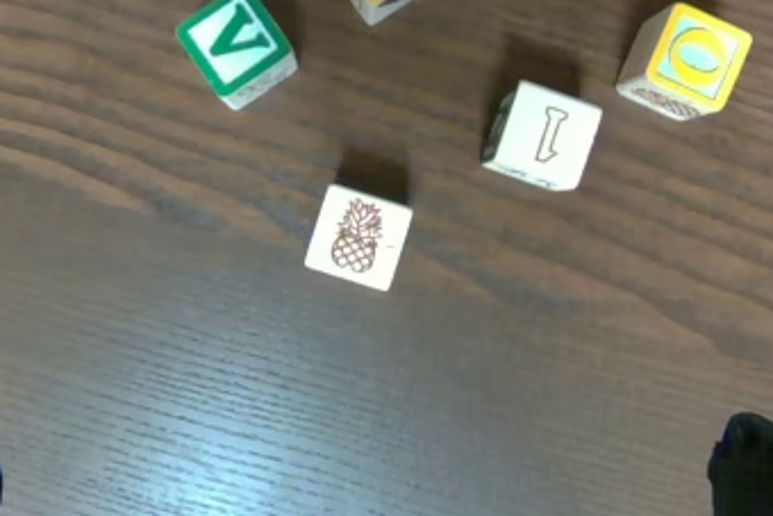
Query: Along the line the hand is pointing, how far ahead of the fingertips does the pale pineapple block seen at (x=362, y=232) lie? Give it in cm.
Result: 15.0
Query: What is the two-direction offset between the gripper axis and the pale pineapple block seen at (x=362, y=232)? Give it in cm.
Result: 0.5 right / 5.0 down
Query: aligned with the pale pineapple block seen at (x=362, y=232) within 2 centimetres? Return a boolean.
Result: false
